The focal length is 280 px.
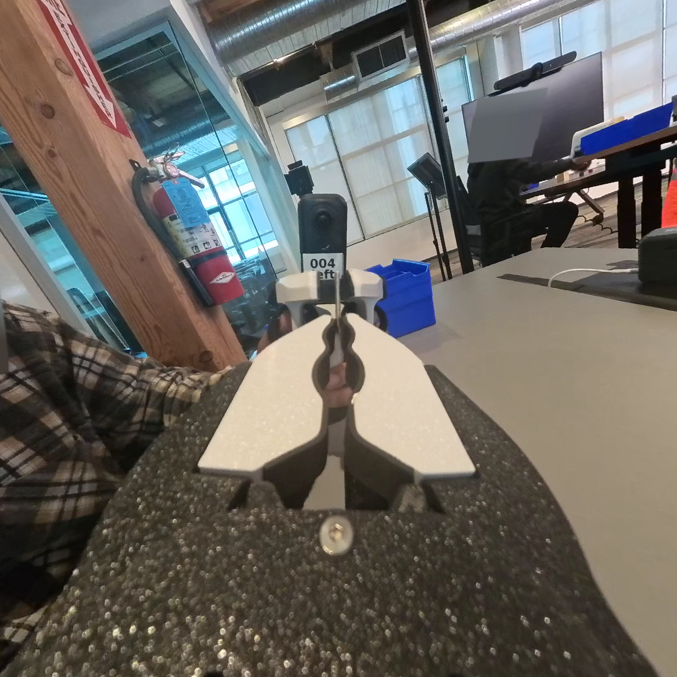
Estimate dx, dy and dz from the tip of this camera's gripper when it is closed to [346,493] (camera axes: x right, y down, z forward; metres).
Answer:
(0.006, 0.136, 0.087)

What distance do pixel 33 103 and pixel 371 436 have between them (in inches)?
37.02

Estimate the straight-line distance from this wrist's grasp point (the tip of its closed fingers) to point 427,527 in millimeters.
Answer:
104

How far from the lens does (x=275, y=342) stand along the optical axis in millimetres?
105

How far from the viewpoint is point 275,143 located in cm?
444.7

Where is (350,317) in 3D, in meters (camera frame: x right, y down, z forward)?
(0.005, -0.009, 0.121)

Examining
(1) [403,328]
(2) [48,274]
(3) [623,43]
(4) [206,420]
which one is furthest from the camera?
(3) [623,43]

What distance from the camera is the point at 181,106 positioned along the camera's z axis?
3.371 meters

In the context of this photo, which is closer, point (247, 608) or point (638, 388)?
point (247, 608)

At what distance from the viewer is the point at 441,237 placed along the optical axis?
6.404ft

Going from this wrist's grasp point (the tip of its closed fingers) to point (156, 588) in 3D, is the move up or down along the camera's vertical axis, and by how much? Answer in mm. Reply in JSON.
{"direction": "down", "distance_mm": 47}

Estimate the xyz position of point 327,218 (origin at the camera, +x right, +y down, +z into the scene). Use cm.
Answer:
(-1.0, -10.9, 25.8)

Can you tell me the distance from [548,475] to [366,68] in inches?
191.49

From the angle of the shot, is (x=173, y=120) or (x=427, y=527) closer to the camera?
(x=427, y=527)

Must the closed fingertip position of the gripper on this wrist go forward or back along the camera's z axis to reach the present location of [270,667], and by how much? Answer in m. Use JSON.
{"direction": "back", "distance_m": 0.107}

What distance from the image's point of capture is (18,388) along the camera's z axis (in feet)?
0.903

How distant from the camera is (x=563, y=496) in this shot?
17.5 cm

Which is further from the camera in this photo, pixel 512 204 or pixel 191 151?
pixel 191 151

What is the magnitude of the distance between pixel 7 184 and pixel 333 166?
3.951 metres

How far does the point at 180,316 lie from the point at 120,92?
148.16 inches

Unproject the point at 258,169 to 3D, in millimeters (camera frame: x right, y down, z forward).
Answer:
(-1167, -2465, 4132)

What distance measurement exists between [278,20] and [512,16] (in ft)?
10.399

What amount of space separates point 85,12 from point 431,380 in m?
2.741

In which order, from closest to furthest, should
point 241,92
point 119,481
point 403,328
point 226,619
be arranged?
point 226,619 < point 119,481 < point 403,328 < point 241,92

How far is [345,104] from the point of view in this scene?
436.5 cm

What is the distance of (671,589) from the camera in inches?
4.94

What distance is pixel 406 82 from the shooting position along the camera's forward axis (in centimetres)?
433.6
